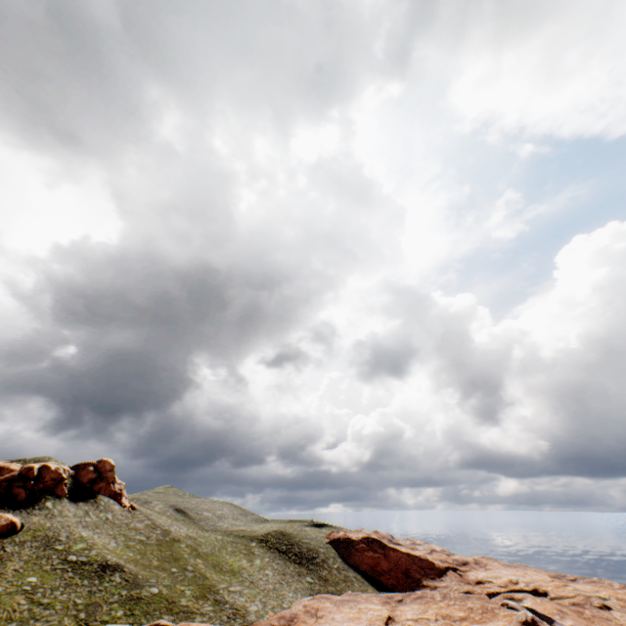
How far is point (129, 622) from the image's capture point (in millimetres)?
36906

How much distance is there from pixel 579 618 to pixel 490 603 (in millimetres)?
13516

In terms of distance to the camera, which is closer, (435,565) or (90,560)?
(90,560)

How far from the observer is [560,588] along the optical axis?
189 ft

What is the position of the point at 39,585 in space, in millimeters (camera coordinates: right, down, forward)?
(-33436, 33317, 38281)

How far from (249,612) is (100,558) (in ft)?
76.0

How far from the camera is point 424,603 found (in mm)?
50812

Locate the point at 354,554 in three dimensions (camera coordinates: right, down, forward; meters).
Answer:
(9.09, 52.72, 68.44)

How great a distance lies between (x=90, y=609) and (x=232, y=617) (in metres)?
17.2

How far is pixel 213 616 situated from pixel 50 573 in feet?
71.7

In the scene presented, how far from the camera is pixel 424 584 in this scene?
63469 mm

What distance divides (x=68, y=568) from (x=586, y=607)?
262ft

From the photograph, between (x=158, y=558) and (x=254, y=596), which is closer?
(x=254, y=596)

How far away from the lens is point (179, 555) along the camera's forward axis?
54031 mm

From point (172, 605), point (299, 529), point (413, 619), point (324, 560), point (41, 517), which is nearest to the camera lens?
point (172, 605)

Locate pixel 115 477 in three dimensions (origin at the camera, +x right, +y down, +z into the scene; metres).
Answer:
(-42.03, 35.15, 66.75)

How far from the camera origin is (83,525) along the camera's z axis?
5306 cm

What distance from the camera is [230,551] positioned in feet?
199

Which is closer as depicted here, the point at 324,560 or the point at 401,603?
the point at 401,603

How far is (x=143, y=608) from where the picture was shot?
39.4 meters

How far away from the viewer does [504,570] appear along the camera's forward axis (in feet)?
233

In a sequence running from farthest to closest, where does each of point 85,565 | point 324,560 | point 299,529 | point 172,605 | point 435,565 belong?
point 299,529 → point 435,565 → point 324,560 → point 85,565 → point 172,605

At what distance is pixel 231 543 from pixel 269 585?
51.5ft
